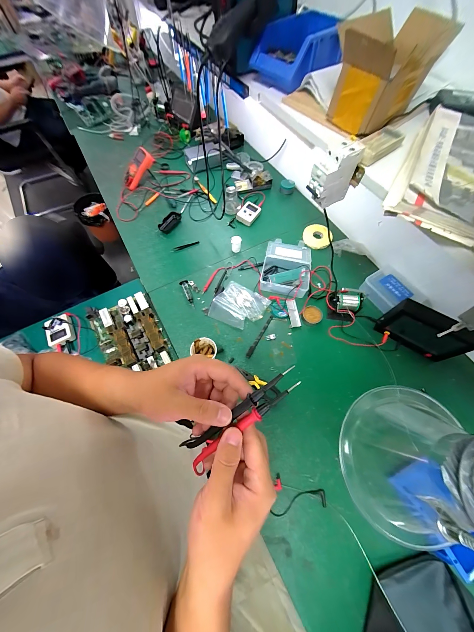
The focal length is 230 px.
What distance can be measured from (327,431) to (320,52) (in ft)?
2.831

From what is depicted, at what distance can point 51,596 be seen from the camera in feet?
0.480

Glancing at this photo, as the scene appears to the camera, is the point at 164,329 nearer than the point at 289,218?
Yes

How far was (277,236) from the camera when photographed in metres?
0.959

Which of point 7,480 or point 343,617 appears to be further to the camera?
point 343,617

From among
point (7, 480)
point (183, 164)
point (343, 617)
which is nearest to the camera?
point (7, 480)

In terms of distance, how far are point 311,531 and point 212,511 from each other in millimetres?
530

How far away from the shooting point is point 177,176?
42.23 inches

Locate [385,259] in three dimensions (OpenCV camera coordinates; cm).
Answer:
(51.4, -19.5, 80.7)

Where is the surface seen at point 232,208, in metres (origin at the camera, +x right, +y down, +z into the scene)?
(-0.019, -0.467, 1.004)

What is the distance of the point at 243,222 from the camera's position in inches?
38.24

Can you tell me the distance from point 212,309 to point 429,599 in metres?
0.841

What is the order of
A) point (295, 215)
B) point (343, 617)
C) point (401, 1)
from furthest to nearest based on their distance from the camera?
point (295, 215) > point (401, 1) > point (343, 617)

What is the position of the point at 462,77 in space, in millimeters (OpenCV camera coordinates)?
(500, -529, 520)

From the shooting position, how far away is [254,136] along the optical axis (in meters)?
1.239

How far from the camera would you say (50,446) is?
19.7 cm

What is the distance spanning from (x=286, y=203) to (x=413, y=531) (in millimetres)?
1112

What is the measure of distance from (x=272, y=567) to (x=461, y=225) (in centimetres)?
147.8

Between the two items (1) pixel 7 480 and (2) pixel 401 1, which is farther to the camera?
(2) pixel 401 1

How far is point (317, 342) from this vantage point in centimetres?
76.3

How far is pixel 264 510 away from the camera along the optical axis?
0.202 meters

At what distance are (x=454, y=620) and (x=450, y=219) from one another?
2.478 feet

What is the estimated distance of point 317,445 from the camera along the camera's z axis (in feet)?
2.056
